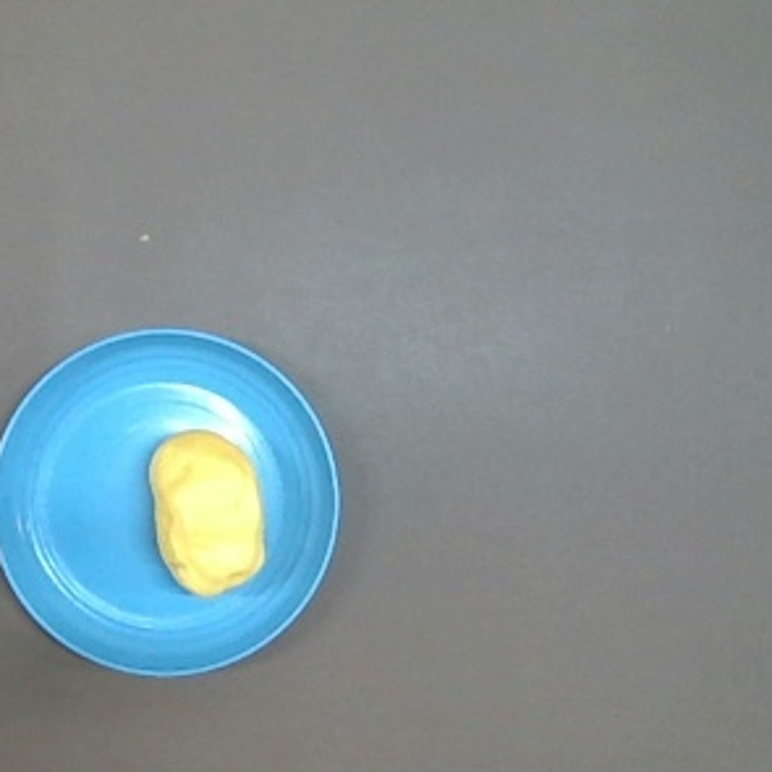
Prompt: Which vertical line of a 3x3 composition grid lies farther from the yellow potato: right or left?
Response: right

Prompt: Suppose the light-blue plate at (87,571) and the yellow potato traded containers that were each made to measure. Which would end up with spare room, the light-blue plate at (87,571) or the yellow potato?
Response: the yellow potato

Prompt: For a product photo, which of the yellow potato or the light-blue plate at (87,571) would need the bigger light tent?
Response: the light-blue plate

